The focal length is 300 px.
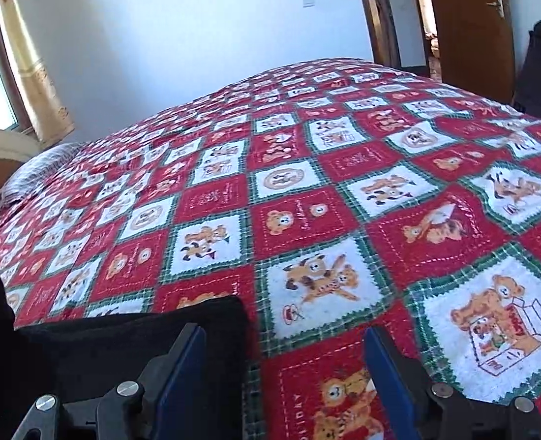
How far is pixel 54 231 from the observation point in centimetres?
51.0

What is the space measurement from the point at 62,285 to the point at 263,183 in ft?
1.005

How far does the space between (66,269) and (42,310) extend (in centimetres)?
8.1

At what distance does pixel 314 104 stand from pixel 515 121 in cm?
43.0

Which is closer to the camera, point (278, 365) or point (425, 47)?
point (278, 365)

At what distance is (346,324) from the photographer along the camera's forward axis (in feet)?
0.561

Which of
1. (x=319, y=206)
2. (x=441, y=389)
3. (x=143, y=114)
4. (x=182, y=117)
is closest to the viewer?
(x=441, y=389)

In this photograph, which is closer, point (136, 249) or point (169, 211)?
point (136, 249)

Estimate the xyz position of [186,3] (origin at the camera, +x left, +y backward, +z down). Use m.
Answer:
(0.665, -1.847, -1.696)

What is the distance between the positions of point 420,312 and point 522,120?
45.6 centimetres

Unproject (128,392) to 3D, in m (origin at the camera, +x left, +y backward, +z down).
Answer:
(0.042, -0.069, 0.048)

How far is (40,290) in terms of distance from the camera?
341 millimetres

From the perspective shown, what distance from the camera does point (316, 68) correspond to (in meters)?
1.123

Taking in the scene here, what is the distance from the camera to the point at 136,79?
83.40 inches

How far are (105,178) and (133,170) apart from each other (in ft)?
0.333

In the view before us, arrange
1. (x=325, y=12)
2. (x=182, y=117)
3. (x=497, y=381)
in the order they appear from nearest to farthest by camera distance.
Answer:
(x=497, y=381) → (x=182, y=117) → (x=325, y=12)

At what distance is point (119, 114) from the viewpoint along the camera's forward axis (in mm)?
2242

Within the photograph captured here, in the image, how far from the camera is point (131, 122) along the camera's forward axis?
2299 mm

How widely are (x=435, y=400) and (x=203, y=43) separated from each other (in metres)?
2.511

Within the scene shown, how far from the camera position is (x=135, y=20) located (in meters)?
1.855

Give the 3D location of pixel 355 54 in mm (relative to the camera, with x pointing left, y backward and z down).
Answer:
(-673, -2152, -1375)

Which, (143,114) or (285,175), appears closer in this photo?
(285,175)

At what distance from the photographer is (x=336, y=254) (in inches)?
8.90
